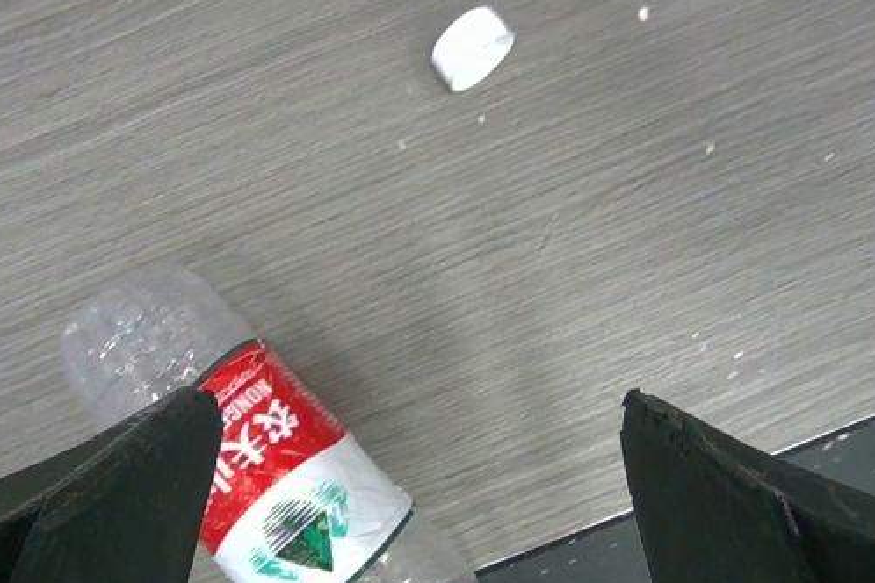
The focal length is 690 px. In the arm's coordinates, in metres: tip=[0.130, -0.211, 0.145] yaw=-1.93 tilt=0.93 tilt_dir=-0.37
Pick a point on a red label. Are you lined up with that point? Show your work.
Red label: pixel (274, 431)
Going straight down, the gripper lands at: (421, 387)
Error right in the image ≈ -0.048 m
Error up in the image ≈ -0.012 m
Image right, in the arm's axes = (cos(yaw), sin(yaw)) = (cos(-1.93), sin(-1.93)) = (-0.352, -0.936)
Image up, in the arm's axes = (-sin(yaw), cos(yaw)) = (0.936, -0.352)
Move = error right · image right + error up · image up = -0.048 · (-0.352, -0.936) + (-0.012) · (0.936, -0.352) = (0.006, 0.049) m
New position = tip + move = (0.130, -0.211) + (0.006, 0.049) = (0.136, -0.162) m
Distance to move = √(0.006² + 0.049²) = 0.049 m
Lined up (within 0.02 m)? 0.049 ≥ 0.02, so no
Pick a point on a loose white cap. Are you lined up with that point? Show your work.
Loose white cap: pixel (473, 48)
Going straight down, the gripper lands at: (421, 387)
Error right in the image ≈ 0.021 m
Error up in the image ≈ 0.131 m
Image right, in the arm's axes = (cos(yaw), sin(yaw)) = (cos(-1.93), sin(-1.93)) = (-0.352, -0.936)
Image up, in the arm's axes = (-sin(yaw), cos(yaw)) = (0.936, -0.352)
Move = error right · image right + error up · image up = 0.021 · (-0.352, -0.936) + 0.131 · (0.936, -0.352) = (0.115, -0.066) m
New position = tip + move = (0.130, -0.211) + (0.115, -0.066) = (0.245, -0.277) m
Distance to move = √(0.115² + (-0.066)²) = 0.133 m
Lined up (within 0.02 m)? 0.133 ≥ 0.02, so no
